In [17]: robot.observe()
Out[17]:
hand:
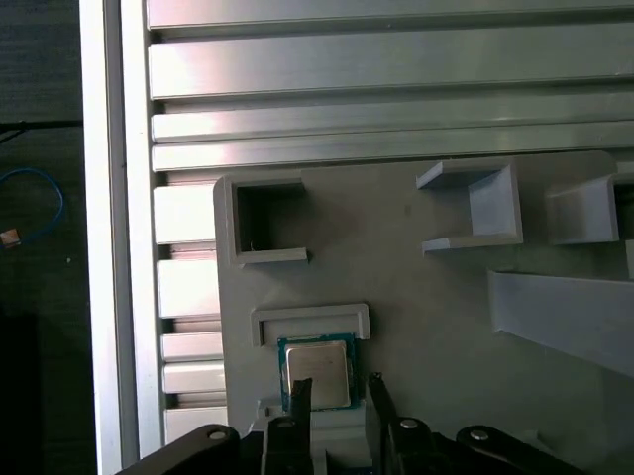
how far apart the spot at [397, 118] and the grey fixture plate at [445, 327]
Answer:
about 0.116 metres
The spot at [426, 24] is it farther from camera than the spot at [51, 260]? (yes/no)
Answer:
no
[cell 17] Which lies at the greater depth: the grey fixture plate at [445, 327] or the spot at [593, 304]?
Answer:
the grey fixture plate at [445, 327]
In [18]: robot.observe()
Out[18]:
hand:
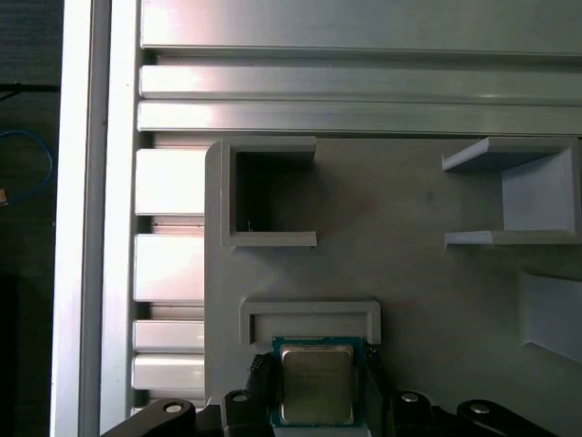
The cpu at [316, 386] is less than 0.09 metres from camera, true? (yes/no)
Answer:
no
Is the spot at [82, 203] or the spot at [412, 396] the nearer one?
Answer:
the spot at [412, 396]
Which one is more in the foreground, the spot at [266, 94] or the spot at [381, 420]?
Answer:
the spot at [381, 420]
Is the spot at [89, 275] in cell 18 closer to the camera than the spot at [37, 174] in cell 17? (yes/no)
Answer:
yes
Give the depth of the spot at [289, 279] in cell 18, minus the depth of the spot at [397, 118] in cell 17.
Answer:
-0.049 metres
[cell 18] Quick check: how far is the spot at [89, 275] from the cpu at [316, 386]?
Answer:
about 0.115 metres
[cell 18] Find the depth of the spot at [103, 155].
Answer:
about 0.179 metres
